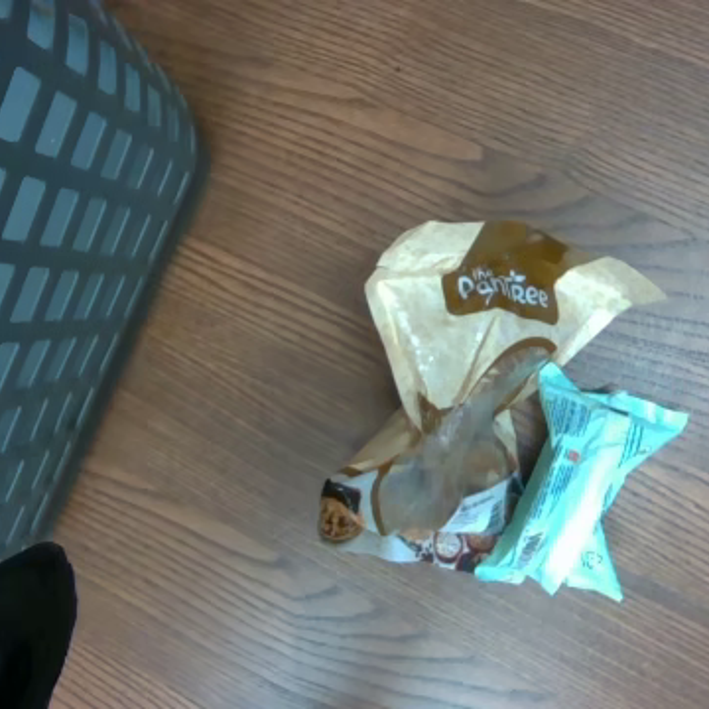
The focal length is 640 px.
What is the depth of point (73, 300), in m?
0.332
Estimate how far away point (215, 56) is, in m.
0.410
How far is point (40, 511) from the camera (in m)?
0.406
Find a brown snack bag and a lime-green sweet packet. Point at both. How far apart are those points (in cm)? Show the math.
Brown snack bag: at (493, 302), depth: about 32.2 cm
Lime-green sweet packet: at (607, 426), depth: about 34.4 cm
Difference across the image: about 9.2 cm
Depth difference = 34.4 - 32.2 = 2.2 cm
Straight-line distance = sqrt(difference across the image^2 + depth difference^2) = sqrt(9.2^2 + 2.2^2) = 9.5 cm
